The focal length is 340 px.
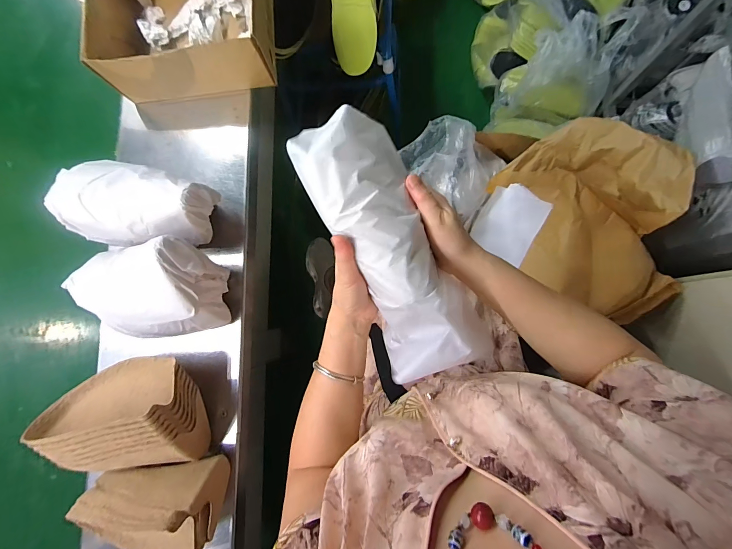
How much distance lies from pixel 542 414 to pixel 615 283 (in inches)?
22.70

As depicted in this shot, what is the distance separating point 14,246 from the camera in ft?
2.01

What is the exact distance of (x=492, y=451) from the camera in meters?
0.29

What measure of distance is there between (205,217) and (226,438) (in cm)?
32.6

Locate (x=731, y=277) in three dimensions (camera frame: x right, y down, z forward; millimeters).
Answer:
(681, 5, 627)

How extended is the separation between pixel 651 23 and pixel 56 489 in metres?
1.69

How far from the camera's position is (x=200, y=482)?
440 millimetres

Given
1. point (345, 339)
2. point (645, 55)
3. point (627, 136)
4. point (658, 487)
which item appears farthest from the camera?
point (645, 55)

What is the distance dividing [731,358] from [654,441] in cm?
61.7

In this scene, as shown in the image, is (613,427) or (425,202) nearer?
(613,427)

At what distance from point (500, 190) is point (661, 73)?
1.837 feet

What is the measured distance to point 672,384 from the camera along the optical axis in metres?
0.29

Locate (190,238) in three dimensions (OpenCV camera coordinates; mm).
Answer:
(-245, -51, 468)

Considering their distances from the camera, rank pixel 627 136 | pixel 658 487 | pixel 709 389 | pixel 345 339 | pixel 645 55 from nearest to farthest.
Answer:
1. pixel 658 487
2. pixel 709 389
3. pixel 345 339
4. pixel 627 136
5. pixel 645 55

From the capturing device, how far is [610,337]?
0.36 meters

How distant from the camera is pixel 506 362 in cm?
53.2

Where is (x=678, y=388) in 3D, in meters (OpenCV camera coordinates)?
(0.259, 0.094, 0.279)

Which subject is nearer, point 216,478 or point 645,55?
point 216,478

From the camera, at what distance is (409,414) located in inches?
15.61

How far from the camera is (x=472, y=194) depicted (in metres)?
0.83

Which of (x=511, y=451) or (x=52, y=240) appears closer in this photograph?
(x=511, y=451)

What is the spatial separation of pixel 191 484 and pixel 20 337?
0.44 m

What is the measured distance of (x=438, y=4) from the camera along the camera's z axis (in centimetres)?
129.1
